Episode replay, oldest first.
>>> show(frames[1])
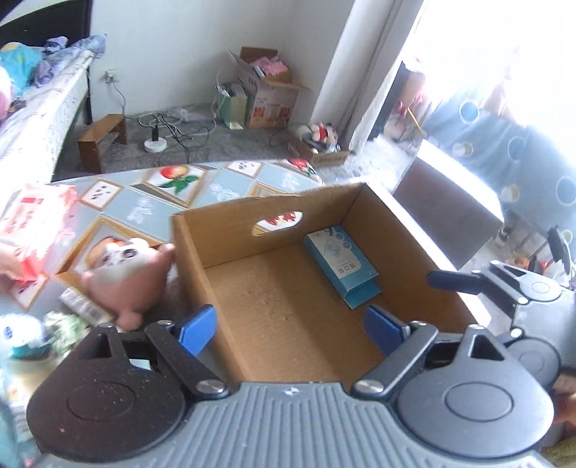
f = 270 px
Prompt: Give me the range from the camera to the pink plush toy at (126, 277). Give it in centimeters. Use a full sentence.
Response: From where the picture was taken, the pink plush toy at (126, 277) is about 24.1cm away.

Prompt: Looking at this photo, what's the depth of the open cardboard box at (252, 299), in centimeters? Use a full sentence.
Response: From the viewpoint of this photo, the open cardboard box at (252, 299) is 35.5cm away.

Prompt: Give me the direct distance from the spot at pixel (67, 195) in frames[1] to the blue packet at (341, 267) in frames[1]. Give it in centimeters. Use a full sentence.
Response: The Euclidean distance from the spot at pixel (67, 195) in frames[1] to the blue packet at (341, 267) in frames[1] measures 47.8cm.

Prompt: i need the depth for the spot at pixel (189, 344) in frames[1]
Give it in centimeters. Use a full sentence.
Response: The photo places the spot at pixel (189, 344) in frames[1] at a depth of 9.9cm.

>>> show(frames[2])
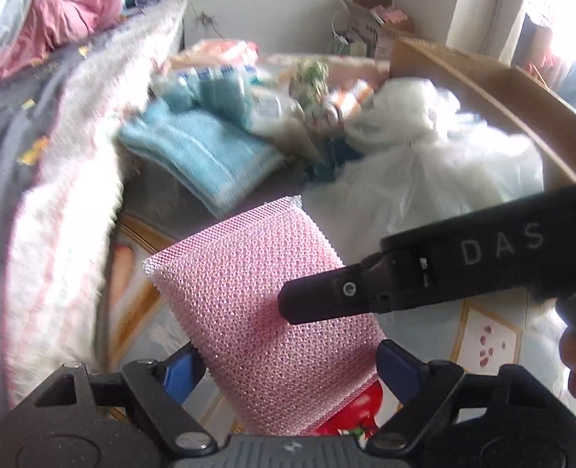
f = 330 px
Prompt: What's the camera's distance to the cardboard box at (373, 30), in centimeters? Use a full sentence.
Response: The estimated depth of the cardboard box at (373, 30) from the camera is 161.9cm.

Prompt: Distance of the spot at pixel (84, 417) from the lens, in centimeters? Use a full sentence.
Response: The camera is separated from the spot at pixel (84, 417) by 5.6cm.

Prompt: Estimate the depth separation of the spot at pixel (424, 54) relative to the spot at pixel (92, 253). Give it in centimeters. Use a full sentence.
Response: With the spot at pixel (92, 253) set to zero depth, the spot at pixel (424, 54) sits at 17.2cm.

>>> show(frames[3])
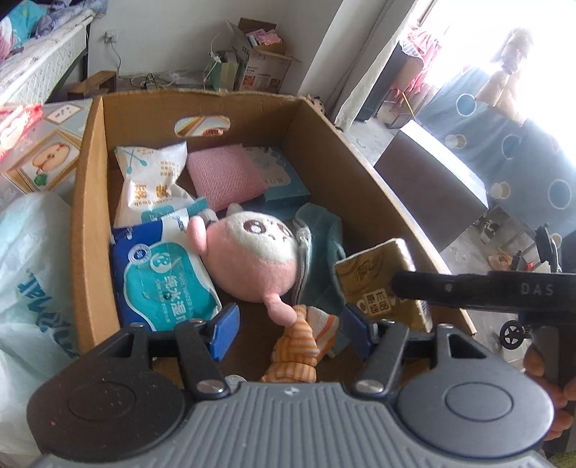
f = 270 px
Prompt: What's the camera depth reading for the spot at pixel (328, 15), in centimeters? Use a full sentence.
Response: In this image, the depth of the spot at pixel (328, 15) is roughly 109.7cm.

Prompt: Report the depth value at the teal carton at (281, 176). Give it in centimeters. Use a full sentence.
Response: As far as I can tell, the teal carton at (281, 176) is 37.4cm from the camera.

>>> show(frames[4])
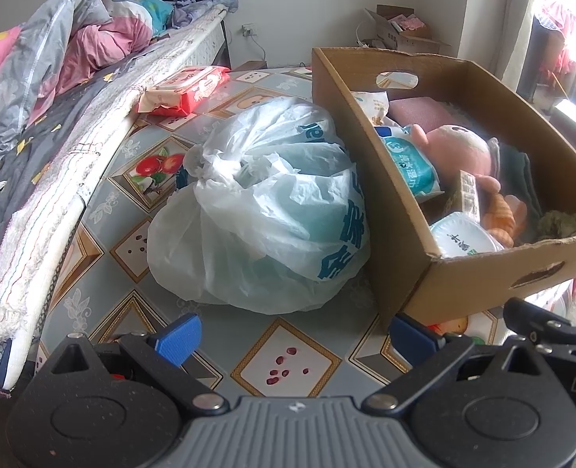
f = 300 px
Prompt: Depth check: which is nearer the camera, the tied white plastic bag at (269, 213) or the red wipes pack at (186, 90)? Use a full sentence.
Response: Between the red wipes pack at (186, 90) and the tied white plastic bag at (269, 213), the nearer to the camera turns out to be the tied white plastic bag.

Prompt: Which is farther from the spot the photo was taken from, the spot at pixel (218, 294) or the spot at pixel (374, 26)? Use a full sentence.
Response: In terms of distance to the camera, between the spot at pixel (218, 294) and the spot at pixel (374, 26) the larger belongs to the spot at pixel (374, 26).

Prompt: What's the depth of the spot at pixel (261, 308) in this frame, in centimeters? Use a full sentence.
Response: The photo places the spot at pixel (261, 308) at a depth of 21.9cm.

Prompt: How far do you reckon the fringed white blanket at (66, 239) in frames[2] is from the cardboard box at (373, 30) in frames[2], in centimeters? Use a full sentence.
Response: The real-world distance between the fringed white blanket at (66, 239) in frames[2] and the cardboard box at (373, 30) in frames[2] is approximately 196.6cm.

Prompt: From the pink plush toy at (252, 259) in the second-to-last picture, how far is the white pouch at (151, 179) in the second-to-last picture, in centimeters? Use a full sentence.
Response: The distance from the pink plush toy at (252, 259) in the second-to-last picture to the white pouch at (151, 179) in the second-to-last picture is 16.3cm.

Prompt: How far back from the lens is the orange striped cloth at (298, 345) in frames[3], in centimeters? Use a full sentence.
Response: Seen from the camera, the orange striped cloth at (298, 345) in frames[3] lies at a depth of 20.3cm.

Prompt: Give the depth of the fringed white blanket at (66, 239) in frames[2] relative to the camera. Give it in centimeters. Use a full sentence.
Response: Looking through the camera, the fringed white blanket at (66, 239) in frames[2] is about 18.8cm away.

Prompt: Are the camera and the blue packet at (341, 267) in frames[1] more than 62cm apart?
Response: No.

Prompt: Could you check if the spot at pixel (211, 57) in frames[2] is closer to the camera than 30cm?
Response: No.

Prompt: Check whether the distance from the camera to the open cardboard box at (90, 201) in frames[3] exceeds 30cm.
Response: No.

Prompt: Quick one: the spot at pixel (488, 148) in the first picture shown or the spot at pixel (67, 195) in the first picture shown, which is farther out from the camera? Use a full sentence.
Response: Looking at the spot at pixel (67, 195) in the first picture shown and the spot at pixel (488, 148) in the first picture shown, the one further back is the spot at pixel (488, 148) in the first picture shown.

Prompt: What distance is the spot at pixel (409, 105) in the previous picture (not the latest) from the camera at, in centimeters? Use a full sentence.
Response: As far as I can tell, the spot at pixel (409, 105) in the previous picture (not the latest) is 220.6cm from the camera.

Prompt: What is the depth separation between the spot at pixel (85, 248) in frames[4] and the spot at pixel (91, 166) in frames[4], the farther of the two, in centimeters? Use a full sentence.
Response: Measured from the camera, the spot at pixel (91, 166) in frames[4] sits behind the spot at pixel (85, 248) in frames[4] by 5.2cm.

